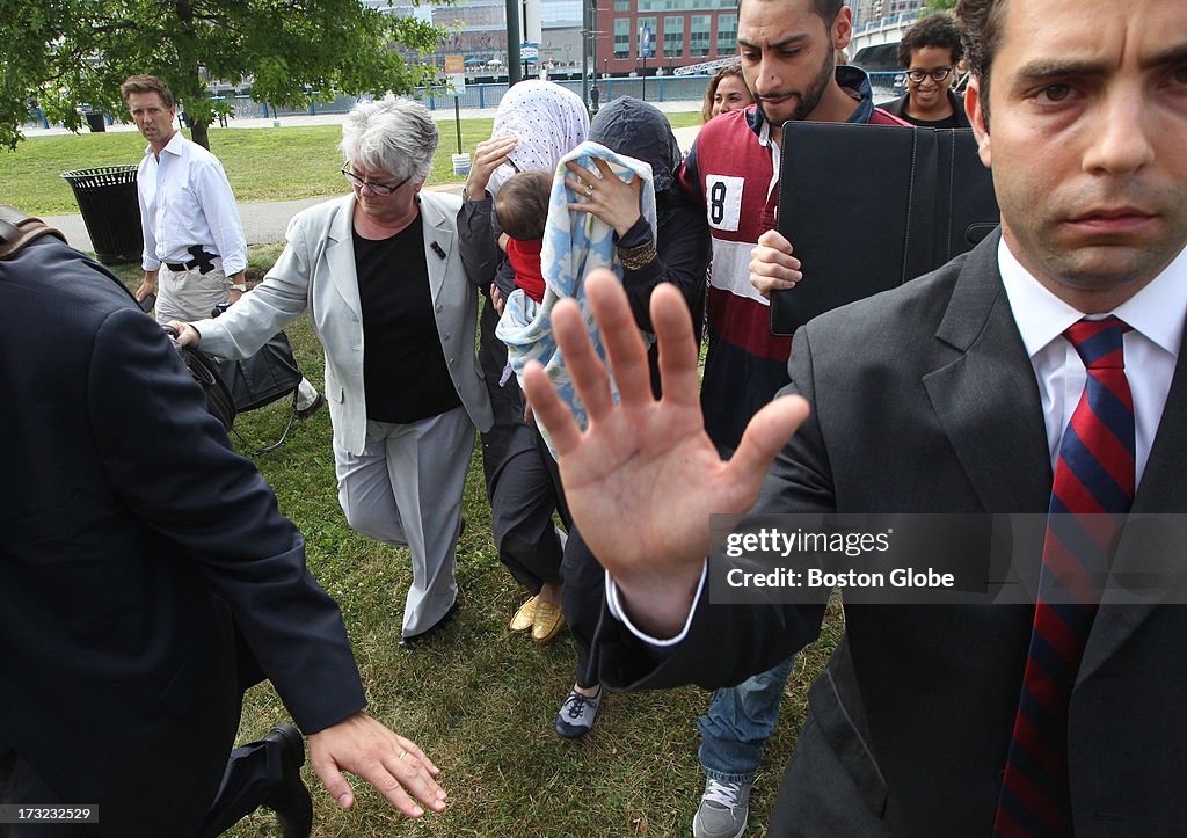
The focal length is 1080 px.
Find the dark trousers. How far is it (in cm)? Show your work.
Position in the image: (519, 476)
Edge pixels: (486, 307), (538, 592)
Size in the image = sqrt((538 - 486)^2 + (592 - 307)^2) = 290 px
Physical size ≈ 83.6 cm
Distance = focal length * physical size / size in the image = 1080 * 83.6 / 290 = 311.3 cm
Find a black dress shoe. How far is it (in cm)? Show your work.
Position in the image: (290, 785)
Edge pixels: (285, 724), (296, 837)
Size in the image = sqrt((296 - 285)^2 + (837 - 724)^2) = 114 px
Physical size ≈ 26.4 cm
Distance = focal length * physical size / size in the image = 1080 * 26.4 / 114 = 250.1 cm
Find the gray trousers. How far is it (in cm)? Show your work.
Position in the image: (412, 502)
Edge pixels: (402, 427), (427, 628)
Size in the image = sqrt((427 - 402)^2 + (628 - 427)^2) = 203 px
Physical size ≈ 64.2 cm
Distance = focal length * physical size / size in the image = 1080 * 64.2 / 203 = 341.6 cm
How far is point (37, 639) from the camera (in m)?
1.853
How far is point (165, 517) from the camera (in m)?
1.879
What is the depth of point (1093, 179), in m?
1.480
